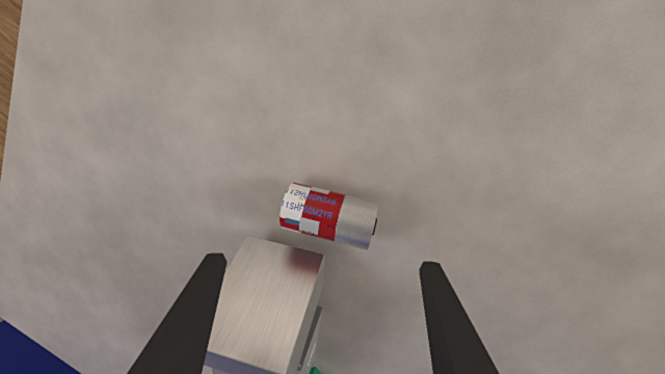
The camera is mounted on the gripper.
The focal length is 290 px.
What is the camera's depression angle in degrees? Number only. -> 66
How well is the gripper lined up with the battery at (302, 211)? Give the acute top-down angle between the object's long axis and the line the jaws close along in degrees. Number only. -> 6
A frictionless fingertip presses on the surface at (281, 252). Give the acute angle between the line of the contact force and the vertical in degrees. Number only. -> 67
